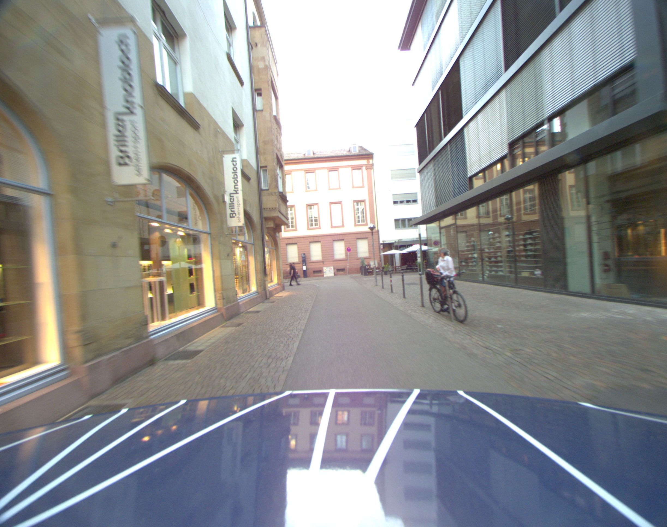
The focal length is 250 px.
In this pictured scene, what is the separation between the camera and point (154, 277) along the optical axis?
16.6 ft

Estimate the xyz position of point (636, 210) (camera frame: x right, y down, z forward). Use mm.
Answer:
(18548, -3213, 15266)

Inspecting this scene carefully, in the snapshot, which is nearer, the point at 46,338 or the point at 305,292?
the point at 46,338

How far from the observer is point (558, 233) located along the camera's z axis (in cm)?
744

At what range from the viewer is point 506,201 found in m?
10.1

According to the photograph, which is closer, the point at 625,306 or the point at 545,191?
the point at 625,306

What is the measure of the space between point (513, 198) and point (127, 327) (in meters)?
11.8

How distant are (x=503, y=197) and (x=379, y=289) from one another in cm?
720

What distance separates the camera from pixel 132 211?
137 inches

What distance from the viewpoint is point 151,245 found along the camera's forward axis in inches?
200

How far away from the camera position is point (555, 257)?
7632 mm

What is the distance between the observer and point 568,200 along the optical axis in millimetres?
7338

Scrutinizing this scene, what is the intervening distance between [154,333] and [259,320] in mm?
3156

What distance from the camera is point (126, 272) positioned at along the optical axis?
3750mm

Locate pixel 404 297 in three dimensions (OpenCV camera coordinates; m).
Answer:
(3.01, 1.45, 10.59)

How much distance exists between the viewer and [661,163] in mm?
5553

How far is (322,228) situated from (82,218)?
25813 millimetres

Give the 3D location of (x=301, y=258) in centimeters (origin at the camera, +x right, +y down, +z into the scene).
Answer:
(-373, -54, 2867)

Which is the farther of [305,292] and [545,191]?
[305,292]

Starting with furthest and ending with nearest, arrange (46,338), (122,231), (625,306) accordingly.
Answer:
1. (625,306)
2. (122,231)
3. (46,338)

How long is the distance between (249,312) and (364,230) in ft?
71.2

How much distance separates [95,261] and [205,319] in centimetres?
331

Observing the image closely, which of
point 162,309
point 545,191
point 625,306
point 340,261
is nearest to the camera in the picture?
point 162,309
